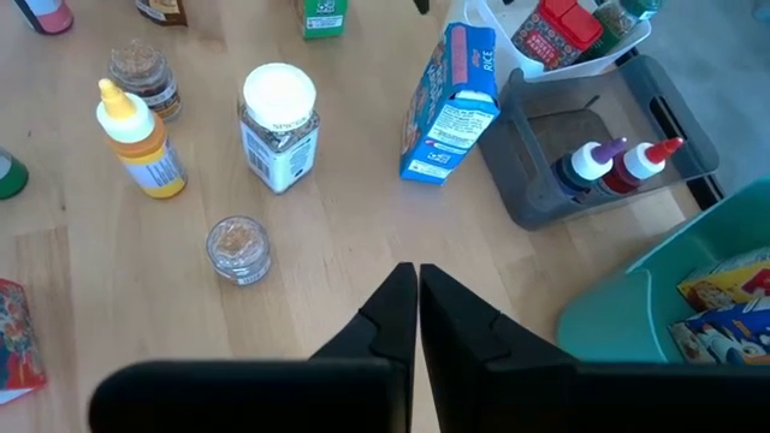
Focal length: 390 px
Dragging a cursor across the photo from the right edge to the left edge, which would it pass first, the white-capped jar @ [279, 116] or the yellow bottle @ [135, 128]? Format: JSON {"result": "the white-capped jar"}
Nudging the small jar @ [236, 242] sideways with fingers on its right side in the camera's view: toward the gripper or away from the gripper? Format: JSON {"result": "away from the gripper"}
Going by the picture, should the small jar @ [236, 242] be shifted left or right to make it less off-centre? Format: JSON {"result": "right"}
